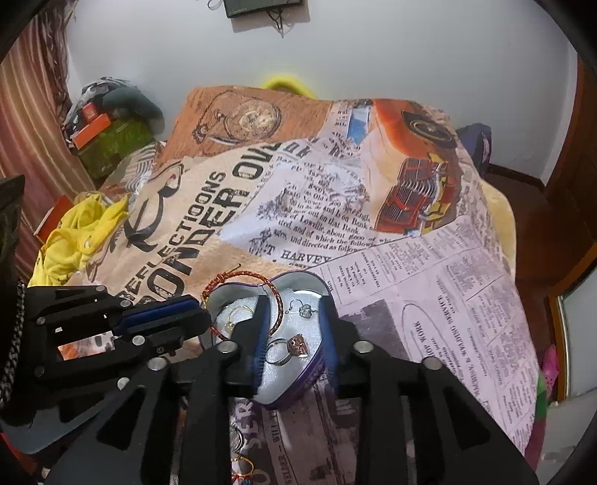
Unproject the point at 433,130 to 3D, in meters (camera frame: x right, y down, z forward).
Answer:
(0.340, -0.279, 0.422)

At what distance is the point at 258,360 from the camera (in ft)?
0.248

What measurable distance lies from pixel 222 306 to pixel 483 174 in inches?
54.51

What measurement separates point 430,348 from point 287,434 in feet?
0.393

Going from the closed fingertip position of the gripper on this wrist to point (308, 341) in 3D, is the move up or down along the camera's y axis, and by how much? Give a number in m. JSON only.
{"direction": "down", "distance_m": 0.023}

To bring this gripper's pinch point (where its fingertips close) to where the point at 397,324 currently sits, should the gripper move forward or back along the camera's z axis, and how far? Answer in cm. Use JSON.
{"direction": "forward", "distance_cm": 2.8}

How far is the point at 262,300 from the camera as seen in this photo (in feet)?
0.379

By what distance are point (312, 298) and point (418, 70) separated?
133.6 centimetres

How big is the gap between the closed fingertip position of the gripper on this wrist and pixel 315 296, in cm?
3.5

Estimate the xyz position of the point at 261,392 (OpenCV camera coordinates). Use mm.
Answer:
(-18, 87, 117)

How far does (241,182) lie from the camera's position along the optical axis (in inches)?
10.86

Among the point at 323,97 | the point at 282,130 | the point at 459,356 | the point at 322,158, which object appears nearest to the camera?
the point at 459,356

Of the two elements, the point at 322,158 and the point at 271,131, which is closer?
the point at 322,158

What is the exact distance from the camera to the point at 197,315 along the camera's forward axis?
12.2cm

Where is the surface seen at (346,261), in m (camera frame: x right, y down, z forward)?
(0.050, 0.013, 0.204)

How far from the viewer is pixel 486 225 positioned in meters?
0.235

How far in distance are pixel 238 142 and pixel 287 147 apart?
18.8 cm

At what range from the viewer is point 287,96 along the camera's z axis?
602 mm

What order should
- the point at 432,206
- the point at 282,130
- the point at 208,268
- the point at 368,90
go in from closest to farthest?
1. the point at 208,268
2. the point at 432,206
3. the point at 282,130
4. the point at 368,90

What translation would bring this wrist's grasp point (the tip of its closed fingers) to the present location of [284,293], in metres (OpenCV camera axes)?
(-0.006, -0.002, 0.038)

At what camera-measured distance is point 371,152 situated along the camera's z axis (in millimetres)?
395

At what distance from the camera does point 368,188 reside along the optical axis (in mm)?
263

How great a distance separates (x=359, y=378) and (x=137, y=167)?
1.107m

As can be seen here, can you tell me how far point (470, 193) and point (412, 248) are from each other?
179mm

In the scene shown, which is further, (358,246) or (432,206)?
(432,206)

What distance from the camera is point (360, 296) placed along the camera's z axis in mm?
180
